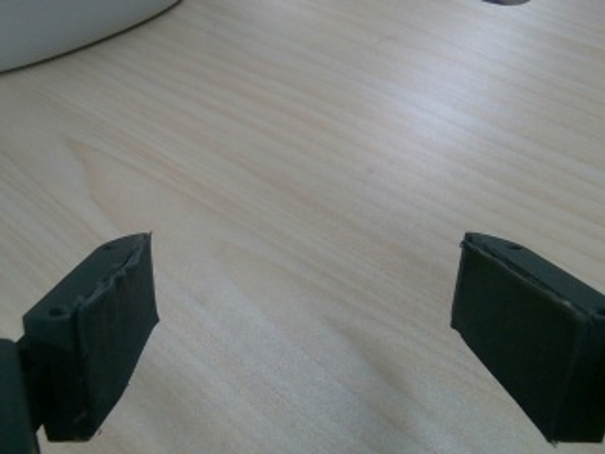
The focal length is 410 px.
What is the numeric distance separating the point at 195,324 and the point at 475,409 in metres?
0.09

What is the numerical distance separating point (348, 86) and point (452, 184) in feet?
0.23

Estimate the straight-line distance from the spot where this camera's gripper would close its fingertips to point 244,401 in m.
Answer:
0.05

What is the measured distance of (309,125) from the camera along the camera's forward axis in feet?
0.62

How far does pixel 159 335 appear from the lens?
12.8 centimetres

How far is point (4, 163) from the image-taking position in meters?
0.16

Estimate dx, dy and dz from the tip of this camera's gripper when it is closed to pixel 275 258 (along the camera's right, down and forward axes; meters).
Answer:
(-0.009, 0.003, 0.036)

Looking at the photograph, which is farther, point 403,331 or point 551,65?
point 551,65

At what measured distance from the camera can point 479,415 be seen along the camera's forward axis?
12.8 cm

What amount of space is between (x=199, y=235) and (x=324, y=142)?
7.1 centimetres

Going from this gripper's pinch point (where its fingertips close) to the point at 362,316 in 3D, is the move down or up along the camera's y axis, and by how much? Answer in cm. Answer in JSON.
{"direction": "down", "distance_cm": 2.2}

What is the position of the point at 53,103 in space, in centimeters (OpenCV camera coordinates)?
(-11.5, -5.7, 17.9)

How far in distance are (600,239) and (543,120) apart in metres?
0.07

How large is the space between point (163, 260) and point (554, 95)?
8.21 inches

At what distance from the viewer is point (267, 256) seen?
0.488 feet

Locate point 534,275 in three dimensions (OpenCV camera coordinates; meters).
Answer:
(0.041, 0.009, 0.077)

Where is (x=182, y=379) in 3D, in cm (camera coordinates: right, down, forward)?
(-3.7, 4.7, 12.2)

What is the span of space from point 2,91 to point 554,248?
24.8 cm

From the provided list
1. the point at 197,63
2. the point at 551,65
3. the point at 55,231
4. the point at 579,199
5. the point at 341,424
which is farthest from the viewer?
the point at 551,65

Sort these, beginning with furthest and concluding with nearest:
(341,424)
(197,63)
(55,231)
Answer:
(197,63) > (55,231) > (341,424)

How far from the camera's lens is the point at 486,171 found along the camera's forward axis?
184 mm

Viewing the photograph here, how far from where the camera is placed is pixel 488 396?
13.1 cm

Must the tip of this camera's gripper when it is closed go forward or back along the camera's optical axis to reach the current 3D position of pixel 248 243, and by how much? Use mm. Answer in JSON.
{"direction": "forward", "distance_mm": 38}

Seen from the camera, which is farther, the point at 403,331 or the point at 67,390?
the point at 403,331

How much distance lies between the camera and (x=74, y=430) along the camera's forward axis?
0.06 metres

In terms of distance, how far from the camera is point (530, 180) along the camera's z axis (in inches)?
7.24

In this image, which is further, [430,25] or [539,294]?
[430,25]
